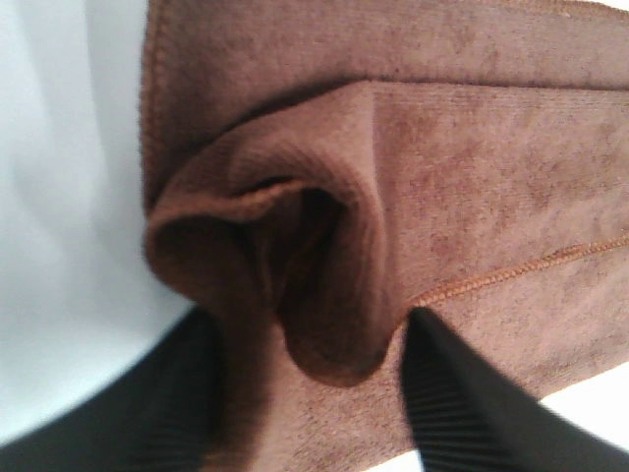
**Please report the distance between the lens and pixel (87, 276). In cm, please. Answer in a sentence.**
The estimated depth of pixel (87, 276) from the camera is 11.1 centimeters.

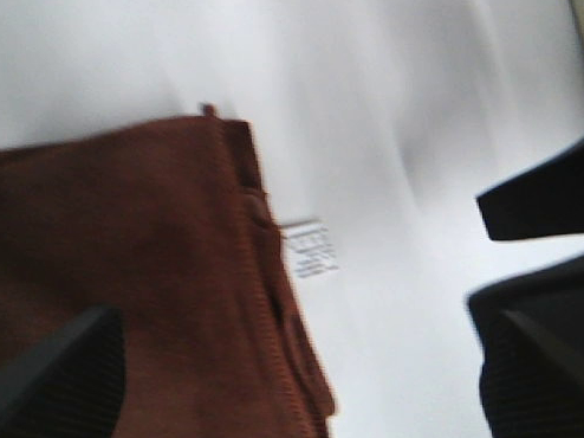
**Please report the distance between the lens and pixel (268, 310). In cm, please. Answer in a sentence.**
The estimated depth of pixel (268, 310) from the camera is 26.1 centimeters.

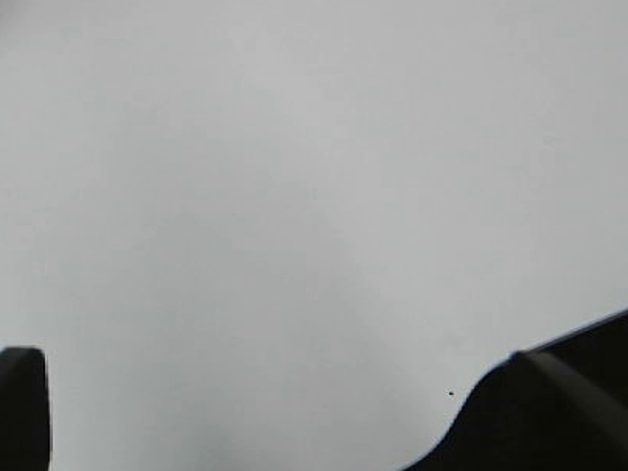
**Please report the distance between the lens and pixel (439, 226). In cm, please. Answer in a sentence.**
The estimated depth of pixel (439, 226) from the camera is 36.9 centimeters.

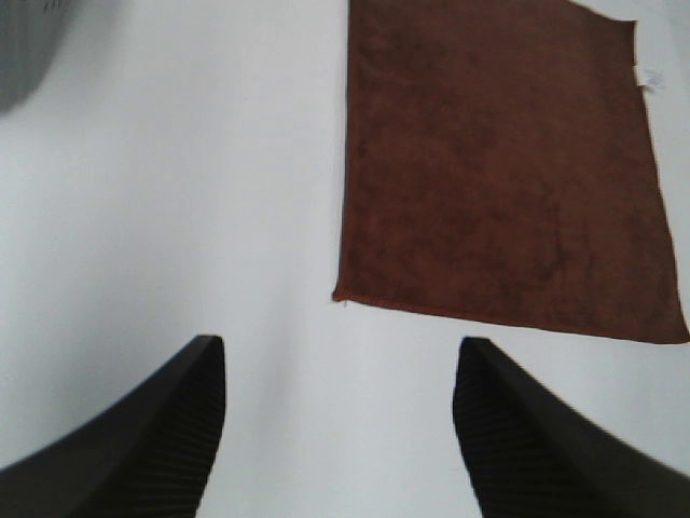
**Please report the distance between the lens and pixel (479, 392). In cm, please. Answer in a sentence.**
The estimated depth of pixel (479, 392) from the camera is 10.5 centimeters.

